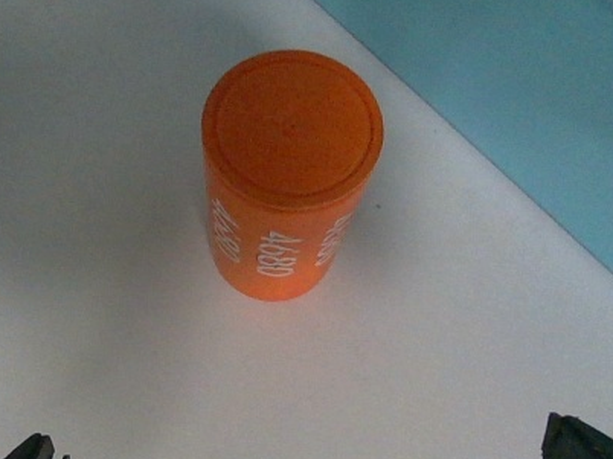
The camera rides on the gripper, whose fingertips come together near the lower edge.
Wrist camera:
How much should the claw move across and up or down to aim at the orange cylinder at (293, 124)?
Right by 1.0 centimetres; up by 3.0 centimetres

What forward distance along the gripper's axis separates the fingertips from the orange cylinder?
8.7 centimetres

